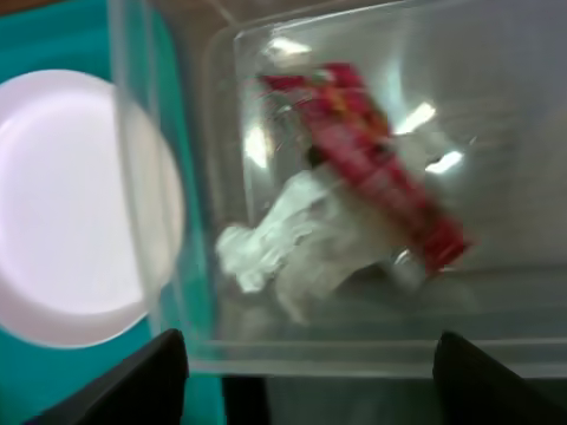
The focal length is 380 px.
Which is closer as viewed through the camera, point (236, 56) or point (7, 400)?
point (236, 56)

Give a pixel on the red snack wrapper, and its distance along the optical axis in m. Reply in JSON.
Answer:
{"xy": [371, 159], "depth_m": 0.166}

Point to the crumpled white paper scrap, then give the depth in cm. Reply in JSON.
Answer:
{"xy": [289, 253], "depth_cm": 18.7}

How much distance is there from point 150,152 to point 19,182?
0.368 feet

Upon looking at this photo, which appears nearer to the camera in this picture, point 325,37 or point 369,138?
point 369,138

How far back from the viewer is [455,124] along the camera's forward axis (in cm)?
21.8

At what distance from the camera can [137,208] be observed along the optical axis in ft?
0.88

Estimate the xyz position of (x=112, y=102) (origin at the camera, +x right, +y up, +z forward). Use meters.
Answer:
(-0.112, 0.073, 0.260)

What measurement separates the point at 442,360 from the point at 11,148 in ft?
1.04

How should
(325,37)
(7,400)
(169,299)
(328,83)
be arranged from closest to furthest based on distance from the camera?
(328,83) < (325,37) < (169,299) < (7,400)

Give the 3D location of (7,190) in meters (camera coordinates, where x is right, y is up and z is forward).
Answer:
(-0.203, 0.016, 0.294)

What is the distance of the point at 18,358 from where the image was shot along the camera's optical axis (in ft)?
1.02

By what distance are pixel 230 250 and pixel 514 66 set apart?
188mm

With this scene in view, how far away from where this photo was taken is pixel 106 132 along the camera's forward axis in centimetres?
27.0

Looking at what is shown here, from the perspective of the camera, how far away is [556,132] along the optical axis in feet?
0.67

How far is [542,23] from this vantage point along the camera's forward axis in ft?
0.66

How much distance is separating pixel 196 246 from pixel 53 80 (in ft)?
0.48

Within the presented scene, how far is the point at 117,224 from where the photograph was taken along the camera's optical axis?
27.4 centimetres

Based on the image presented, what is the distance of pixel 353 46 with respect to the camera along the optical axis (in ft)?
0.75
